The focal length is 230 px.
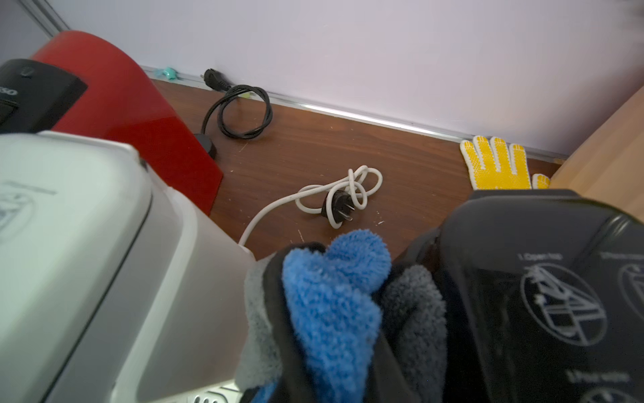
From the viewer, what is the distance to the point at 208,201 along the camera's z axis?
346mm

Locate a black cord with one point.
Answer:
(240, 111)

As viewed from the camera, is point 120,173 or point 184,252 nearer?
point 120,173

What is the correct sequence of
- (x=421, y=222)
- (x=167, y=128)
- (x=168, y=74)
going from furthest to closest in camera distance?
(x=168, y=74) → (x=421, y=222) → (x=167, y=128)

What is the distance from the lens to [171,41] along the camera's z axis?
0.444m

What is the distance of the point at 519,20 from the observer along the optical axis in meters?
0.292

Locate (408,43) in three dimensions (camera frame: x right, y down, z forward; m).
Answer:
(0.119, -0.228, 0.347)

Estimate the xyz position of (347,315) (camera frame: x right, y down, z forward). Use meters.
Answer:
(0.005, 0.028, 0.061)

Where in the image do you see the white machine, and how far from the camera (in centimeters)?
(87,244), 8.0 centimeters

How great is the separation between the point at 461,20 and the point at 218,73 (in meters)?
0.450

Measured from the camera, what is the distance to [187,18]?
15.76 inches

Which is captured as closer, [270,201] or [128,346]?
[128,346]

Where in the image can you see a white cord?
(345, 195)

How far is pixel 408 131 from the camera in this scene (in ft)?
1.432

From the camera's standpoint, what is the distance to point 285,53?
1.341ft

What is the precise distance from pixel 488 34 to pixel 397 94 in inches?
5.67

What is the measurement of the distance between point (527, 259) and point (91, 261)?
153mm

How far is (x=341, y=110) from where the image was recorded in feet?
1.517

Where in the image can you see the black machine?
(557, 296)

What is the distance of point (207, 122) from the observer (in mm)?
428

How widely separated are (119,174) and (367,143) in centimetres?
37.3
